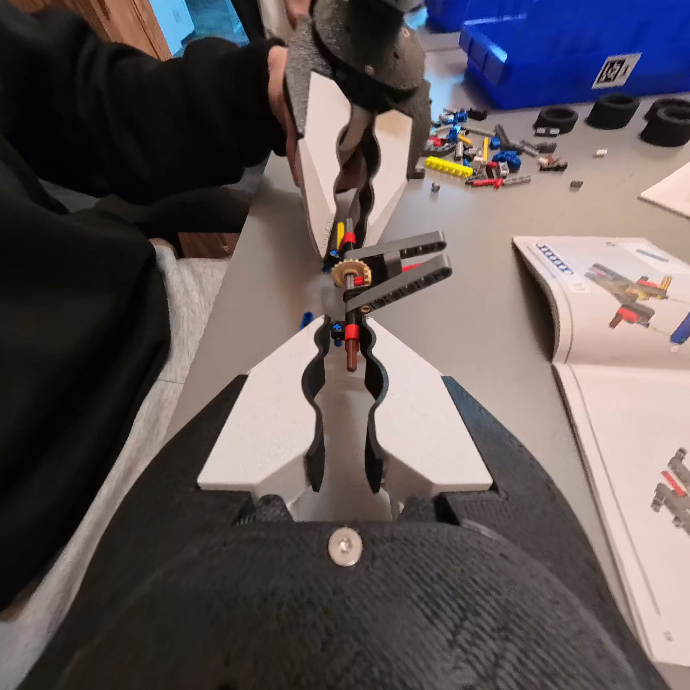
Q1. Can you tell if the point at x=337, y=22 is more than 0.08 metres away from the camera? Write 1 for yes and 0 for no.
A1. 1

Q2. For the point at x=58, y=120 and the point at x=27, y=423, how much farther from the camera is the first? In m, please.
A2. 0.090 metres

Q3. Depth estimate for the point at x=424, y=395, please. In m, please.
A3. 0.086 metres

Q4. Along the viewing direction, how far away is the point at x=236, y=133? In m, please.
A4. 0.268 metres

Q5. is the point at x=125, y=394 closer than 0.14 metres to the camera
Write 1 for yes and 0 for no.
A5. 0

